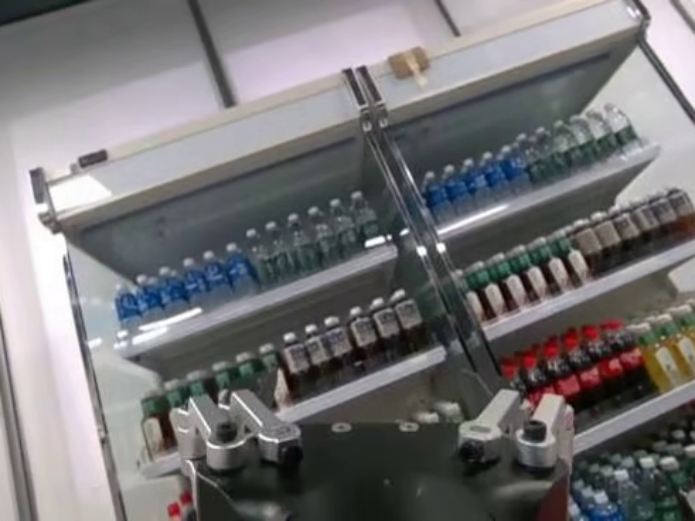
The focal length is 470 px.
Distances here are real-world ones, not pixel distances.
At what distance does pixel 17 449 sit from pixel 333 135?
5.479ft

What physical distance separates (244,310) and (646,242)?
4.202 feet

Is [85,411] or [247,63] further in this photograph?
[247,63]

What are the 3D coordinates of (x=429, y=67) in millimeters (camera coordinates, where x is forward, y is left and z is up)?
(1466, -255, 600)

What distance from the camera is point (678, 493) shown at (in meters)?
1.213

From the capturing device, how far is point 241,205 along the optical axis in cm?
158.5

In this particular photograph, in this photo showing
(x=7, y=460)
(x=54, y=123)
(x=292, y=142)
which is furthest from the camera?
(x=54, y=123)

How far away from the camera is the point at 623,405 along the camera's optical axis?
1299 mm

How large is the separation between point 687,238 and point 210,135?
1.540 metres

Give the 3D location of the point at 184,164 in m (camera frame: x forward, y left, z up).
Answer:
(1.375, 0.483, 0.282)

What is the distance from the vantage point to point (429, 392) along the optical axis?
63.25 inches

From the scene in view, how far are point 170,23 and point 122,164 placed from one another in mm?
1639

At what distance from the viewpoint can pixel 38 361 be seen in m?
1.905

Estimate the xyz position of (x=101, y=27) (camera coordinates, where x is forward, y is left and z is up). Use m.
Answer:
(2.534, 1.355, 1.277)

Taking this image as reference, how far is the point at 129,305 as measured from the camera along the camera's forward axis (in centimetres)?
139.4

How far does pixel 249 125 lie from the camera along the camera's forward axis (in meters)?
1.411

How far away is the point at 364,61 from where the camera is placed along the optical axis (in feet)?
8.392

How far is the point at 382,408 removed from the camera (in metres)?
1.579

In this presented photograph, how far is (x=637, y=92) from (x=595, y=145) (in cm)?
22.1

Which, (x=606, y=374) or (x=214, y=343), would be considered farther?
(x=214, y=343)

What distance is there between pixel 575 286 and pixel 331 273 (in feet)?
2.456

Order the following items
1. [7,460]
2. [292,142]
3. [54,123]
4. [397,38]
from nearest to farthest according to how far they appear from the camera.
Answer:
1. [292,142]
2. [7,460]
3. [54,123]
4. [397,38]
